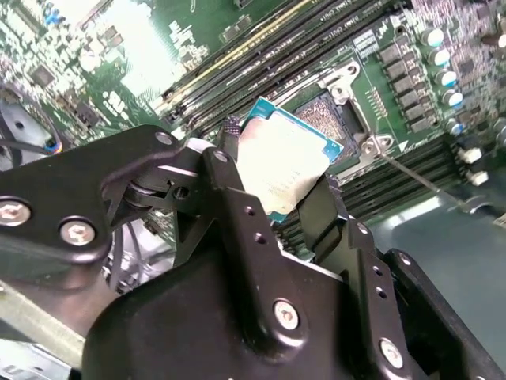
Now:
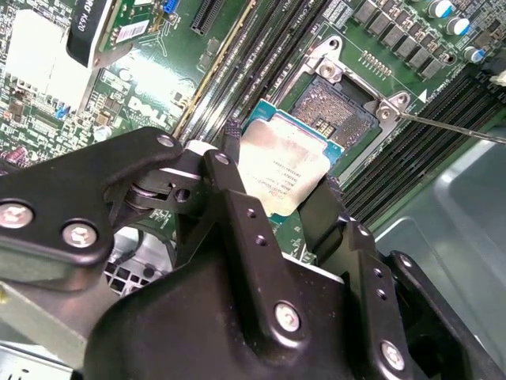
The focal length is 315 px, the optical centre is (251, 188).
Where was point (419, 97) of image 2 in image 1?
[399, 145]
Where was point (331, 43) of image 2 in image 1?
[349, 68]
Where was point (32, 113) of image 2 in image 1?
[11, 4]
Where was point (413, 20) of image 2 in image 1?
[422, 78]
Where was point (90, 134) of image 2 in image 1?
[75, 56]
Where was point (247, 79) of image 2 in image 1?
[263, 68]
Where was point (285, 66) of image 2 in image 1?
[302, 72]
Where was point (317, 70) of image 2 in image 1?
[328, 87]
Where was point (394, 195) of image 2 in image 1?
hidden
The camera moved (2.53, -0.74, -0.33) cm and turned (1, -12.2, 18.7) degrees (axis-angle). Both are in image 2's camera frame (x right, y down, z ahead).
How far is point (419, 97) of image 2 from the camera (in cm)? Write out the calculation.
In image 1: (399, 145)
Lens distortion: small
With the camera's turn undone = (399, 145) rotated by (-1, 12.2, -18.7) degrees = (464, 83)
Disparity in x = 464 − 419 = 45 px
Pixels from centre = 464 − 251 = 213 px
Depth = (focal length × move right − pixels from centre × move ahead) ÷ disparity = (315 × 2.53 − 213 × (-0.33)) ÷ 45 = (796.95 − (-70.29)) ÷ 45 = 867.24 ÷ 45 = 19.3 cm
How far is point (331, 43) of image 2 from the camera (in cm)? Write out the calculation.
In image 1: (349, 68)
Lens distortion: small
With the camera's turn undone = (349, 68) rotated by (-1, 12.2, -18.7) degrees = (378, 27)
Disparity in x = 378 − 331 = 47 px
Pixels from centre = 378 − 251 = 127 px
Depth = (focal length × move right − pixels from centre × move ahead) ÷ disparity = (315 × 2.53 − 127 × (-0.33)) ÷ 47 = (796.95 − (-41.91)) ÷ 47 = 838.86 ÷ 47 = 17.8 cm
